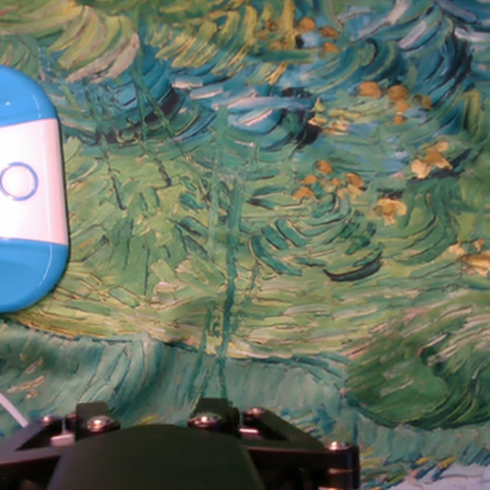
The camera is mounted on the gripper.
6 centimeters wide hole, the button located at (18, 181) pass or not
Yes or no? Answer: yes
How far does the button located at (18, 181) lie from the point of view of this shot (cm)? Answer: 41.7 centimeters
